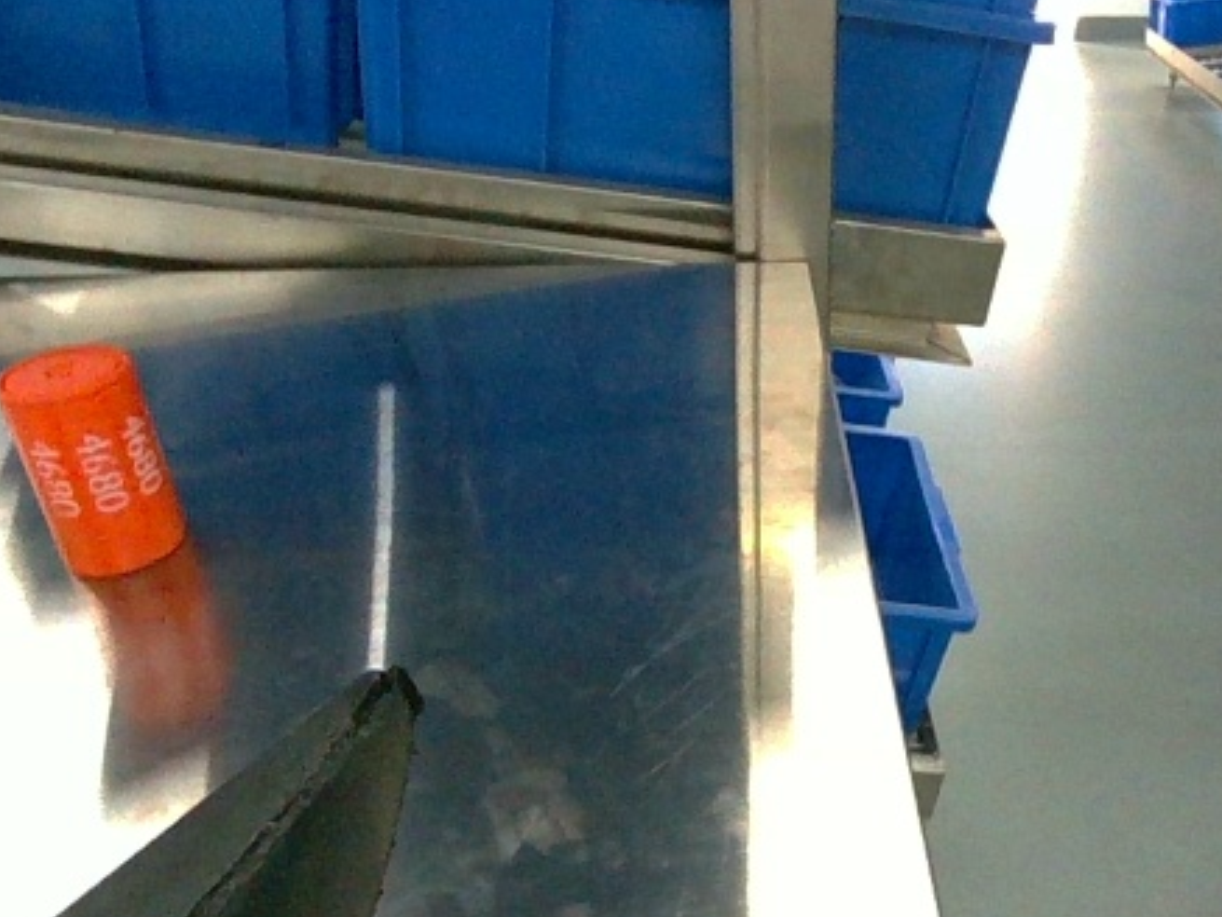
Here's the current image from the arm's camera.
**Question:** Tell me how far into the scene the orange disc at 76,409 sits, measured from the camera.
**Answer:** Around 418 millimeters.

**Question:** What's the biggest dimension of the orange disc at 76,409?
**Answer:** I make the orange disc at 76,409 about 92 millimeters.

